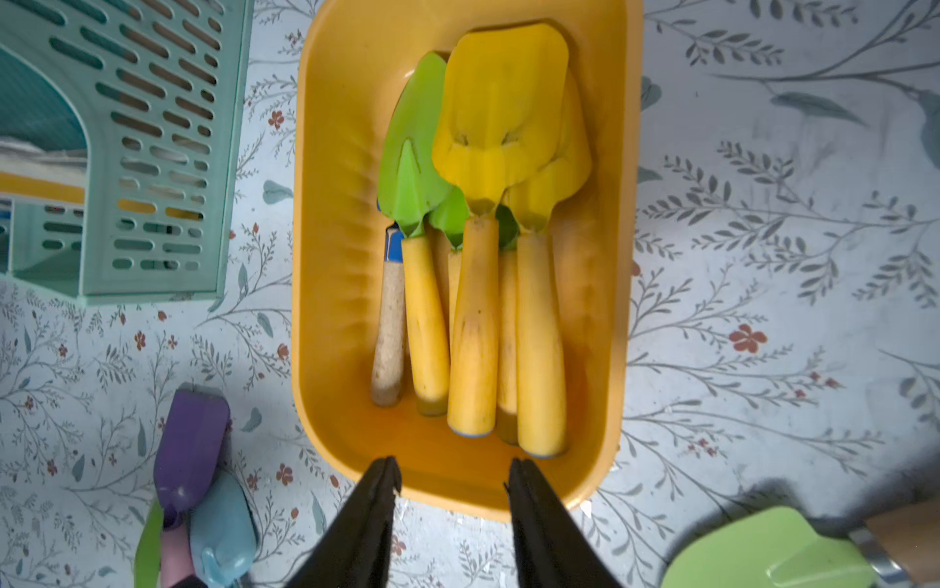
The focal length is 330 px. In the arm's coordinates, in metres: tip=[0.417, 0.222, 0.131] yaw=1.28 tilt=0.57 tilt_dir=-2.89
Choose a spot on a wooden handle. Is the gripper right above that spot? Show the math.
Wooden handle: at (540, 360)
Where the gripper would land: (509, 389)
Gap right in the image ≈ 0.018 m
Gap up in the image ≈ 0.020 m
Image right, in the arm's axes = (cos(yaw), sin(yaw)) = (cos(1.28), sin(1.28)) = (0.287, 0.958)
Image up, in the arm's axes = (-sin(yaw), cos(yaw)) = (-0.958, 0.287)
Move = gap right · image right + gap up · image up = 0.018 · (0.287, 0.958) + 0.020 · (-0.958, 0.287) = (-0.014, 0.023) m
Target = tip + move = (0.417, 0.222) + (-0.014, 0.023) = (0.403, 0.245) m
Length of the move = √((-0.014)² + 0.023²) = 0.027 m
Lined up (within 0.02 m)? 0.027 ≥ 0.02, so no
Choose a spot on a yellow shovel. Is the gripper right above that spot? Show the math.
Yellow shovel: at (504, 78)
Where the gripper would land: (509, 389)
Gap right in the image ≈ 0.001 m
Gap up in the image ≈ 0.150 m
Image right, in the arm's axes = (cos(yaw), sin(yaw)) = (cos(1.28), sin(1.28)) = (0.287, 0.958)
Image up, in the arm's axes = (-sin(yaw), cos(yaw)) = (-0.958, 0.287)
Move = gap right · image right + gap up · image up = 0.001 · (0.287, 0.958) + 0.150 · (-0.958, 0.287) = (-0.143, 0.044) m
Target = tip + move = (0.417, 0.222) + (-0.143, 0.044) = (0.274, 0.266) m
Length of the move = √((-0.143)² + 0.044²) = 0.150 m
Lined up (within 0.02 m)? 0.150 ≥ 0.02, so no
